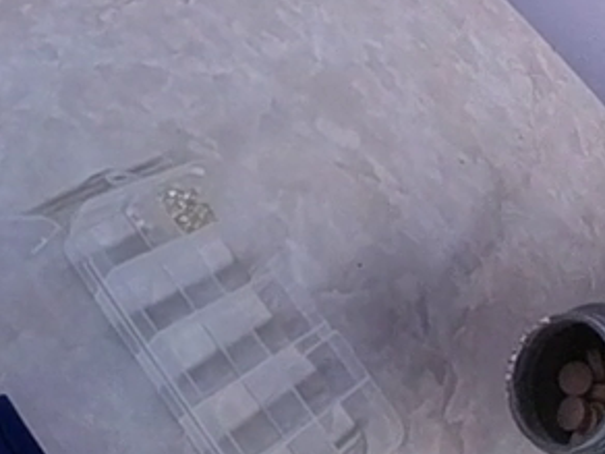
<question>Please determine whether the spot at pixel column 127, row 77 is closer to the camera than the spot at pixel column 106, row 450.</question>
<answer>No</answer>
<question>Please determine whether the spot at pixel column 415, row 44 is closer to the camera than the spot at pixel column 268, row 432.</question>
<answer>No</answer>
<question>Please determine whether the spot at pixel column 361, row 175 is closer to the camera than the spot at pixel column 494, row 168.</question>
<answer>Yes</answer>
<question>Give me the range from the camera to the spot at pixel column 137, row 1. (Unit: centimetres) Just the number.</question>
<answer>33.6</answer>
<question>How much distance lies between the spot at pixel column 494, row 168 and the spot at pixel column 415, row 44, point to point (centimetres)? Just the number.</question>
<answer>9.4</answer>
